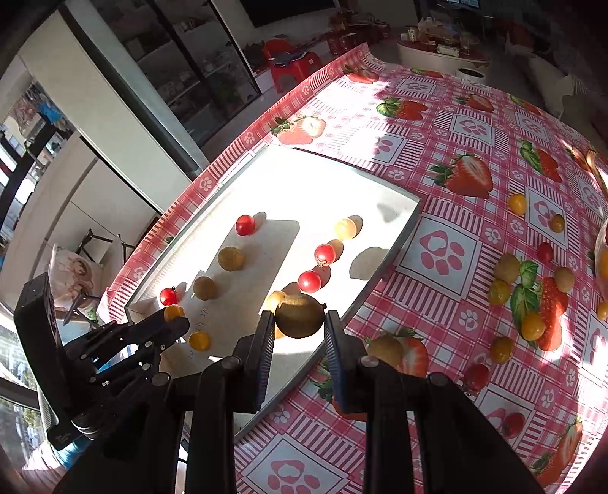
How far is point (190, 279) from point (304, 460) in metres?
0.224

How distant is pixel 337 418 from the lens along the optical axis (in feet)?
0.496

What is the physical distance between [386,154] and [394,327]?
21.1 cm

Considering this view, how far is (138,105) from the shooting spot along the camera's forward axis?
80.3 centimetres

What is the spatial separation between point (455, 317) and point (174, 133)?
1.418m

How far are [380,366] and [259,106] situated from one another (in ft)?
7.001

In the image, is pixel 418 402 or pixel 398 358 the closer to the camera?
pixel 418 402

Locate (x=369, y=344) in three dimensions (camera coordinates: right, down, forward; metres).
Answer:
(0.057, 0.068, 0.172)

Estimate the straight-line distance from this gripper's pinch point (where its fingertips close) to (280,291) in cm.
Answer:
7.4

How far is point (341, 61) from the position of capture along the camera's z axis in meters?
0.349

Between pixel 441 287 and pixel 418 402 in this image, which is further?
pixel 441 287

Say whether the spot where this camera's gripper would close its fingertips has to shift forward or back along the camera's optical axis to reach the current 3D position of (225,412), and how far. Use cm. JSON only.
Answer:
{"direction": "back", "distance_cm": 7.3}

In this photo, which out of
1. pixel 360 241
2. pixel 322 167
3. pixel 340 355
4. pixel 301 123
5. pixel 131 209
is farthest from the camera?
pixel 131 209

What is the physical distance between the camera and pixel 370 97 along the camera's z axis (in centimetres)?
33.9

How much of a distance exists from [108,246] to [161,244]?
4.013 ft

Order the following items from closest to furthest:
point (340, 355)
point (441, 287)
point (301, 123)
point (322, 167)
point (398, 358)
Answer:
point (340, 355)
point (398, 358)
point (441, 287)
point (322, 167)
point (301, 123)

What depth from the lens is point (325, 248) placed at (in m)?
0.203

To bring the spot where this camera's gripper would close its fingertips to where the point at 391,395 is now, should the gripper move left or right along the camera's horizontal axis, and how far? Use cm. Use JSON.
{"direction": "right", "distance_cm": 2.8}

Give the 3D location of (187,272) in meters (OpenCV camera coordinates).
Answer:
(-0.133, 0.015, 0.260)

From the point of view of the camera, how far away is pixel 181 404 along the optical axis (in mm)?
65

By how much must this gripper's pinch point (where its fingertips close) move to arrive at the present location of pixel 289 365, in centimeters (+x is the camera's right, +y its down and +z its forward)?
(-0.8, 5.2, 5.1)

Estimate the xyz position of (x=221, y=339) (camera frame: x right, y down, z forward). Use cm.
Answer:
(-7.4, 7.7, 20.8)

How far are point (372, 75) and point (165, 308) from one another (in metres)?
0.575

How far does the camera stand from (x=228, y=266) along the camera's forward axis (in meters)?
0.227

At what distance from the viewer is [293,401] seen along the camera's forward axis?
0.552 feet

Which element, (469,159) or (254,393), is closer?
(254,393)

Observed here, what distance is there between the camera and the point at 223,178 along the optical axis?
0.298 meters
